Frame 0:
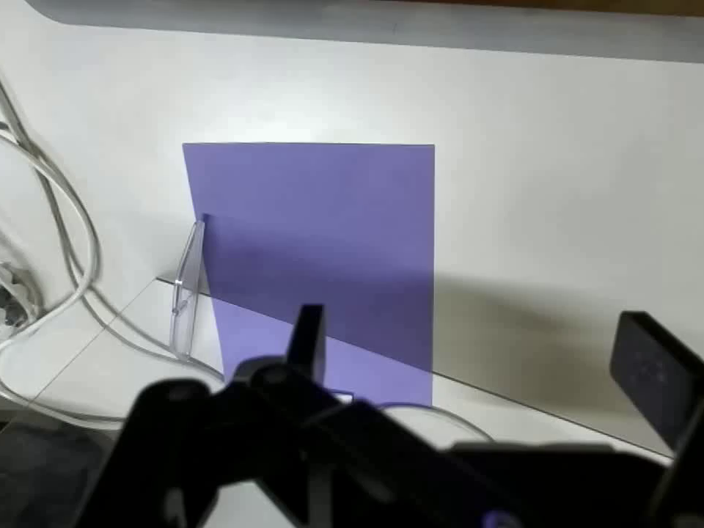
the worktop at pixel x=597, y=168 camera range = 50 cm
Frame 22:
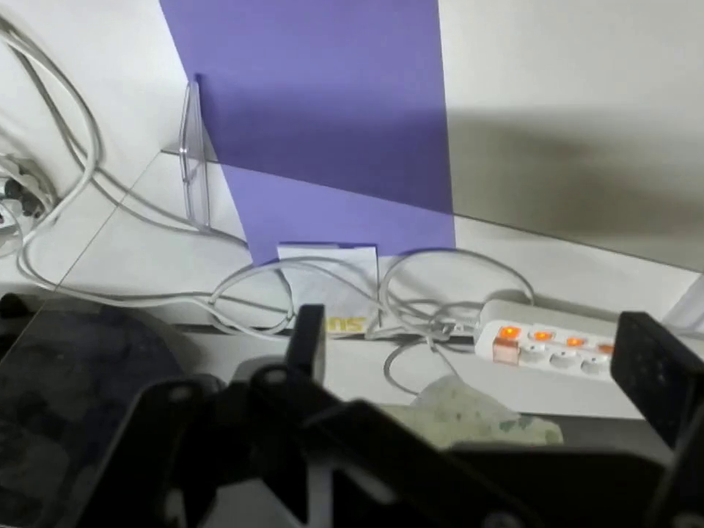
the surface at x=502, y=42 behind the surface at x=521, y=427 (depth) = 10 cm
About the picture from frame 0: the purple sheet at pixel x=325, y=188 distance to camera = 55 cm
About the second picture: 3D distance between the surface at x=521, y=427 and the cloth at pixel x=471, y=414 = 4 cm
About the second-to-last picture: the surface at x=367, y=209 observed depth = 55 cm
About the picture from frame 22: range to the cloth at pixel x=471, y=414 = 39 cm
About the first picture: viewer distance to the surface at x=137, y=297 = 66 cm
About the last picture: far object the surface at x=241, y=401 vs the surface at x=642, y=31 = The surface at x=642, y=31
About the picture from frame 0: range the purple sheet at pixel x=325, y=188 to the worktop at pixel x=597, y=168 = 26 cm
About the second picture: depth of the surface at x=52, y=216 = 69 cm
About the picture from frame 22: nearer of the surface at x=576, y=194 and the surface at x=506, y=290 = The surface at x=576, y=194
